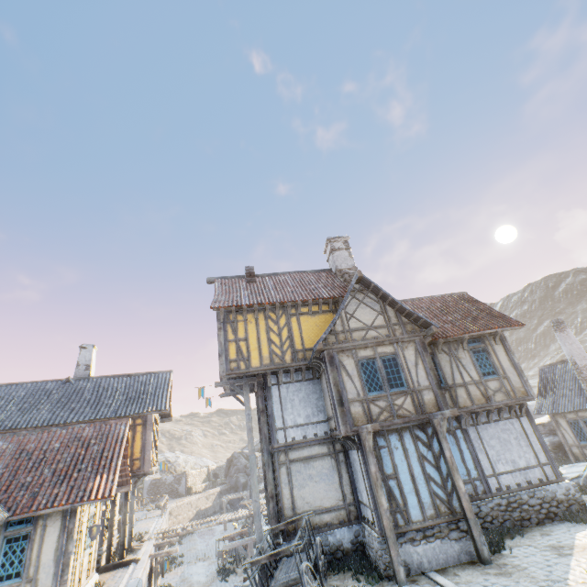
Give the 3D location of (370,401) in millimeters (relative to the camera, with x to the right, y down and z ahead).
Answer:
(2797, 3936, 10719)

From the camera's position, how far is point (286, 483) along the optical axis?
11234mm

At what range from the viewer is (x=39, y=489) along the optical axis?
10.9 meters

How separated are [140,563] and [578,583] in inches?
665

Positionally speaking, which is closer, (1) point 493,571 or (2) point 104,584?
(1) point 493,571

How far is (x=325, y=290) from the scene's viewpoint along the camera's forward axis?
15.1 m

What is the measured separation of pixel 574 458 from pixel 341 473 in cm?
1757

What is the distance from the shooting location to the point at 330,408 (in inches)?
458

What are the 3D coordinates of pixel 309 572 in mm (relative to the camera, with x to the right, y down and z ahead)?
(430, 7482, 7863)

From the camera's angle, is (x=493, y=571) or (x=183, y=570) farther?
(x=183, y=570)

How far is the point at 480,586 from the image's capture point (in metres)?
7.49

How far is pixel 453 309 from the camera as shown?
15.1 metres

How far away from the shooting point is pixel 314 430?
12.3m

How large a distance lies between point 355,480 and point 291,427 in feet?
10.3

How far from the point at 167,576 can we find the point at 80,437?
1773 cm

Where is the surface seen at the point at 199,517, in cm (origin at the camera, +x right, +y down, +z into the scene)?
(-1244, 2968, 3884)

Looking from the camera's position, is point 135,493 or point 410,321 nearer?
point 410,321

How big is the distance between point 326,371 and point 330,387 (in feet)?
2.07

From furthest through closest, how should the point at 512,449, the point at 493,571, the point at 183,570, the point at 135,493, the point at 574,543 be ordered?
the point at 183,570, the point at 135,493, the point at 512,449, the point at 574,543, the point at 493,571

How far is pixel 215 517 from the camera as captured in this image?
826 inches

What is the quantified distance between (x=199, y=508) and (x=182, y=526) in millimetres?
23659

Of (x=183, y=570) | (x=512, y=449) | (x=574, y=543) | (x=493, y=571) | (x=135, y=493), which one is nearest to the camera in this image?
(x=493, y=571)

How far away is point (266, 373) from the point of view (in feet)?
42.8
